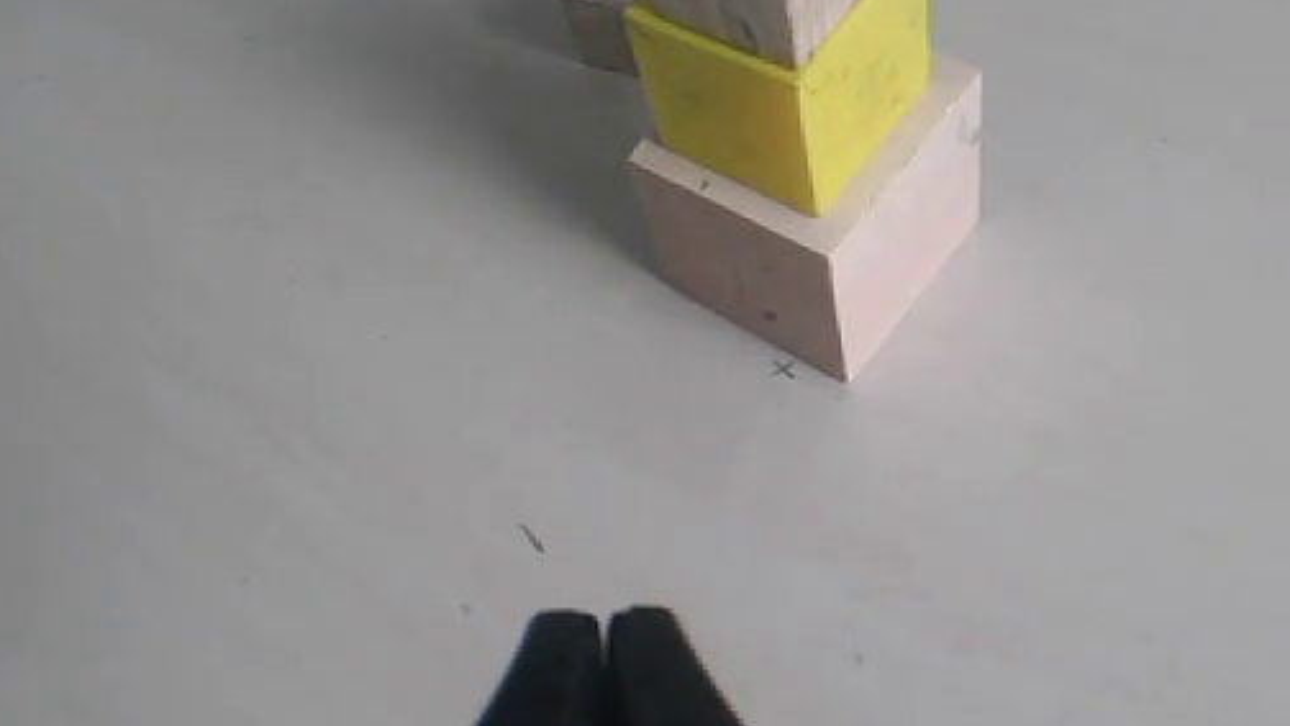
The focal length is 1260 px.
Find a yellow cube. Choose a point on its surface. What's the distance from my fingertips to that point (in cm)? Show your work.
Where the fingertips would meet: pixel (604, 710), depth ≈ 12.0 cm
Yellow cube: pixel (783, 132), depth ≈ 35.5 cm
Forward = object depth − fingertip depth = 35.5 − 12.0 = 23.5 cm
Right of the fingertips ≈ 5.3 cm
Down from the fingertips ≈ -9.6 cm
Straight-line distance = √(forward² + right² + down²) = √(23.5² + 5.3² + (-9.6)²) = 25.9 cm
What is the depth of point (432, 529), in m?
0.452
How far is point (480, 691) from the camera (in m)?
0.417
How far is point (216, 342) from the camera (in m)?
0.521
